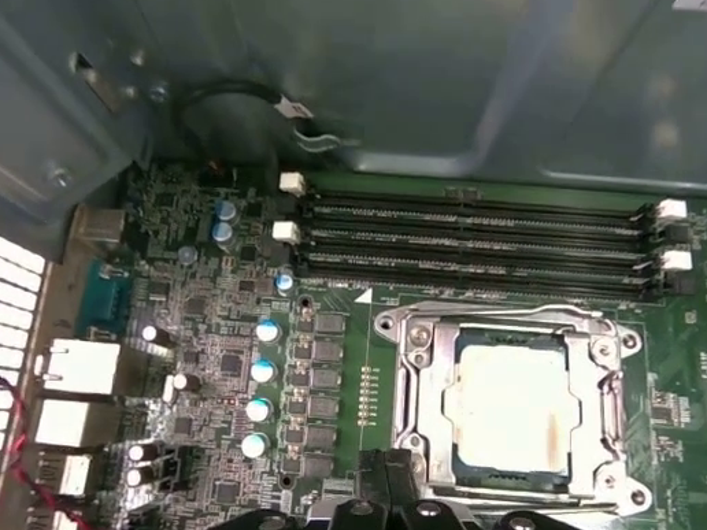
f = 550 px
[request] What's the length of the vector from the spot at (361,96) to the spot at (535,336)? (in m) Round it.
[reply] Looks like 0.11 metres.
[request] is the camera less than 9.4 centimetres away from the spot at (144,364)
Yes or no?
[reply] No.
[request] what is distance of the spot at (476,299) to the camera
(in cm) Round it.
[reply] 21 centimetres, roughly.
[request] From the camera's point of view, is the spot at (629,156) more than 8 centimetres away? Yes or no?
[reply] Yes.
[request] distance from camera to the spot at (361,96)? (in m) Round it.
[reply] Looks like 0.18 metres.
